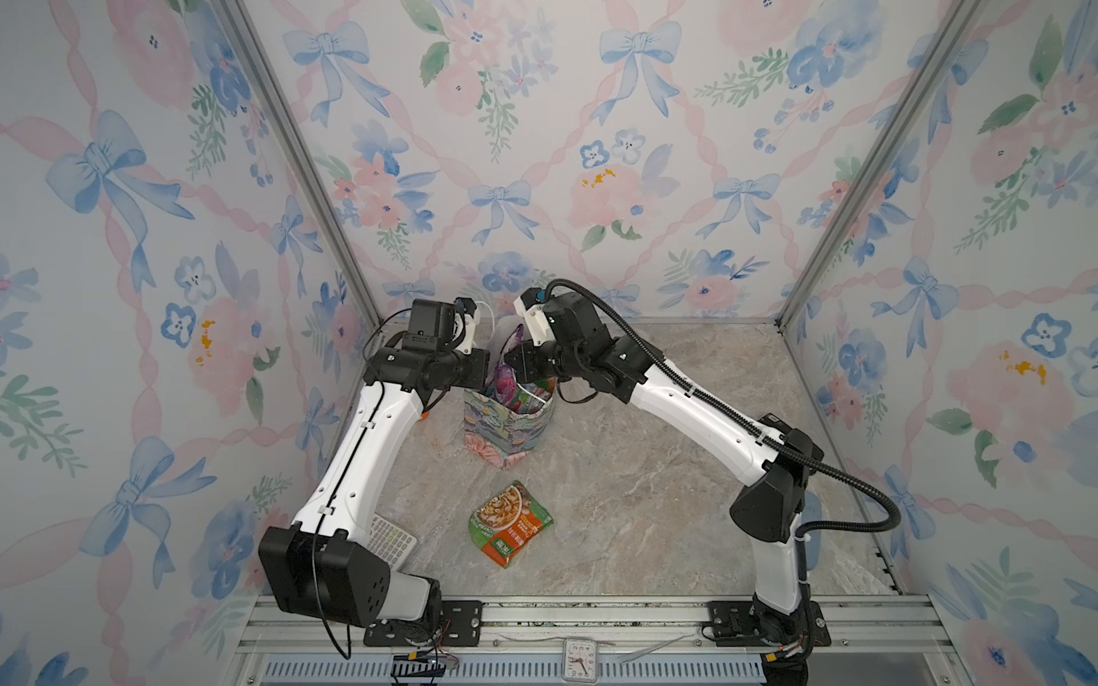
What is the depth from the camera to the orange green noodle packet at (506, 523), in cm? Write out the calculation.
Opposite edges: (480, 547), (532, 499)
Physical size ≈ 13.6 cm
Size in the image = √((532 − 480)² + (547 − 499)²) = 71 px
Focal length ≈ 430 px
Depth = focal length × physical size ÷ size in the image = 430 × 13.6 ÷ 71 = 82.4 cm
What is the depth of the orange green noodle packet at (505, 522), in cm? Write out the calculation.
Opposite edges: (484, 499), (526, 544)
Physical size ≈ 12.7 cm
Size in the image = √((526 − 484)² + (544 − 499)²) = 62 px
Depth = focal length × physical size ÷ size in the image = 430 × 12.7 ÷ 62 = 88.1 cm
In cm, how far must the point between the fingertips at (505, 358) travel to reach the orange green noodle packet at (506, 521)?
34.4
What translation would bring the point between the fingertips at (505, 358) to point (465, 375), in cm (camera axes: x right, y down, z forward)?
-5.5, 3.0, -7.1
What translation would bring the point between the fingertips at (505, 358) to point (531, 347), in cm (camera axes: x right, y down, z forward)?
5.2, -1.5, -9.0
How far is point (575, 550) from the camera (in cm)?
83.8
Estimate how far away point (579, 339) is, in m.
0.576
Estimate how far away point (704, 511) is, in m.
0.888
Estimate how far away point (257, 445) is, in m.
0.768
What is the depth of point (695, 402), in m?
0.521
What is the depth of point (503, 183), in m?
0.964
